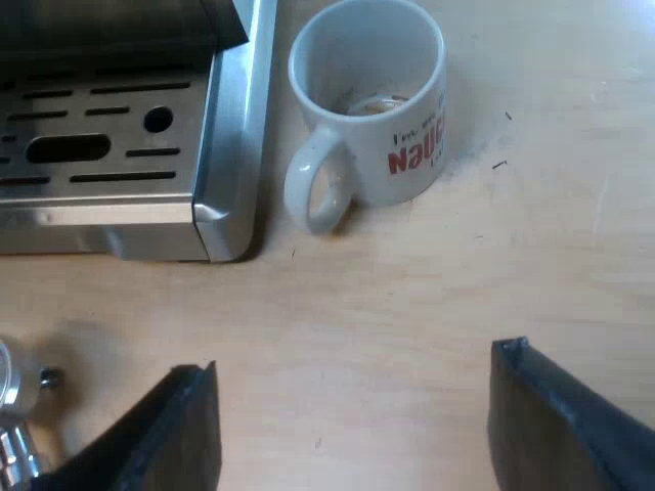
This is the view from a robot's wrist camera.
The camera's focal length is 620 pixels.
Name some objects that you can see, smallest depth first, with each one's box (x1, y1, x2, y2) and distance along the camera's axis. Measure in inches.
silver espresso machine: [0, 0, 277, 261], 15.1 in
white mug: [285, 0, 445, 233], 15.6 in

